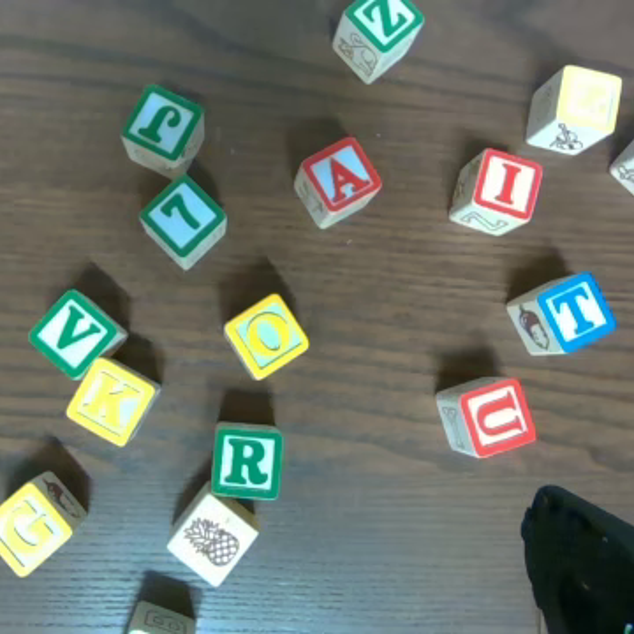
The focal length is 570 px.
> What's the camera depth reading for the yellow cube at pixel x=265, y=333? A rough figure will do.
Maybe 26 centimetres.
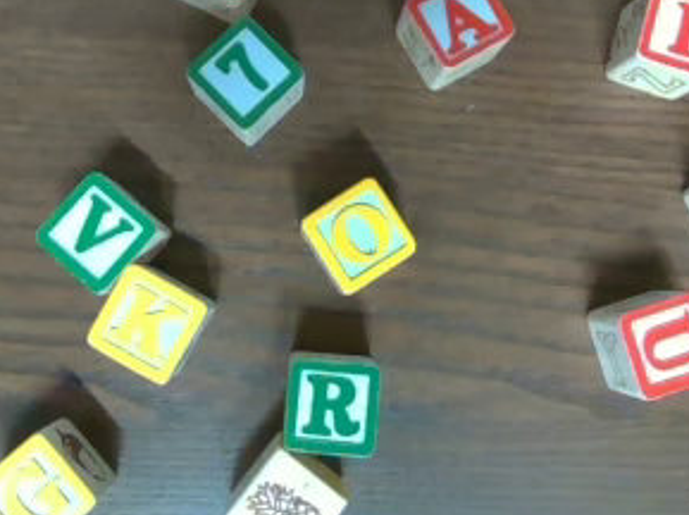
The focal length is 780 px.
> What's the camera depth reading for the red-framed cube at pixel x=456, y=29? A rough figure will do.
Maybe 27 centimetres.
